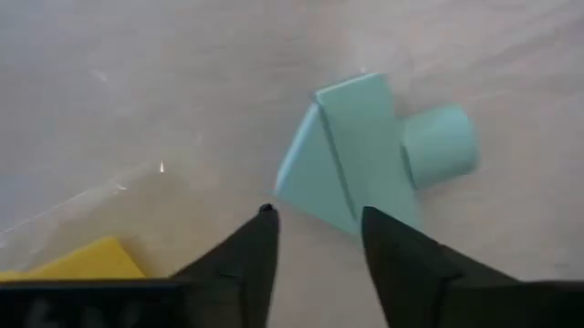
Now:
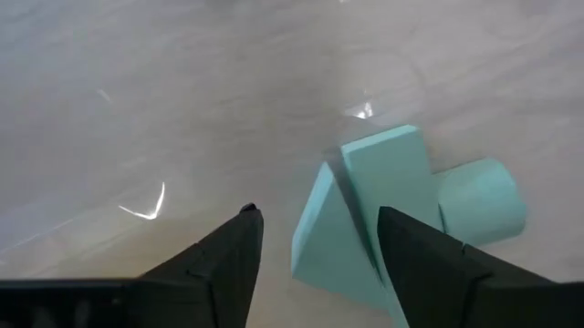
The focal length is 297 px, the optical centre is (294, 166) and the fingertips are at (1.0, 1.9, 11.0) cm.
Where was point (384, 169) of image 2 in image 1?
[353, 110]
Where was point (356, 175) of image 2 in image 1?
[329, 116]
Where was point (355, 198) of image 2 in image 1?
[328, 137]
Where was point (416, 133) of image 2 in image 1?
[381, 78]
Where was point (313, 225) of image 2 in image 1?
[295, 160]
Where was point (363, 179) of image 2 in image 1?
[335, 120]
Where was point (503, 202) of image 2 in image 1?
[458, 142]
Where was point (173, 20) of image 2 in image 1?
out of view
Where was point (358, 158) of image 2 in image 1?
[330, 100]
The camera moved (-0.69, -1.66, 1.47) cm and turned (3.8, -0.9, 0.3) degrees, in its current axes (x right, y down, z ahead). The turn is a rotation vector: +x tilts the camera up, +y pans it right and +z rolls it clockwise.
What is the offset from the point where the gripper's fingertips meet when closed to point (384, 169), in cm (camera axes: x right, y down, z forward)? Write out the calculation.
In image 1: (353, 110)
Lens distortion: small
With the camera's turn undone = (353, 110) rotated by (-3.8, 0.9, -0.3) degrees = (357, 130)
Shift in y = 130 - 169 = -39 px
Pixels from centre = 130 - 166 = -36 px
Depth = (focal length × move down - pixels from centre × move ahead) / shift = (297 × (-1.66) - (-36) × 1.47) / (-39) = (-493.02 - (-52.92)) / (-39) = -440.1 / (-39) = 11.3 cm
Right of the camera = (x - centre x) × depth / focal length = (384 - 294) × 11.3 / 297 = 3.4 cm
Down from the camera = (y - centre y) × depth / focal length = (169 - 166) × 11.3 / 297 = 0.1 cm
Offset = (right, down, depth) - fingertips = (3.4, 0.1, 11.3) - (1.0, 1.9, 11.0) = (2.4, -1.8, 0.3) cm
Between the fingers? maybe
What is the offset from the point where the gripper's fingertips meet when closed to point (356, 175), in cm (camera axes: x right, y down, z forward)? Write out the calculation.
In image 1: (329, 116)
Lens distortion: small
With the camera's turn undone = (329, 116) rotated by (-3.8, 0.9, -0.3) degrees = (333, 136)
Shift in y = 136 - 175 = -39 px
Pixels from centre = 136 - 166 = -30 px
Depth = (focal length × move down - pixels from centre × move ahead) / shift = (297 × (-1.66) - (-30) × 1.47) / (-39) = (-493.02 - (-44.1)) / (-39) = -448.92 / (-39) = 11.5 cm
Right of the camera = (x - centre x) × depth / focal length = (356 - 294) × 11.5 / 297 = 2.4 cm
Down from the camera = (y - centre y) × depth / focal length = (175 - 166) × 11.5 / 297 = 0.3 cm
Offset = (right, down, depth) - fingertips = (2.4, 0.3, 11.5) - (1.0, 1.9, 11.0) = (1.4, -1.6, 0.5) cm
Between the fingers? maybe
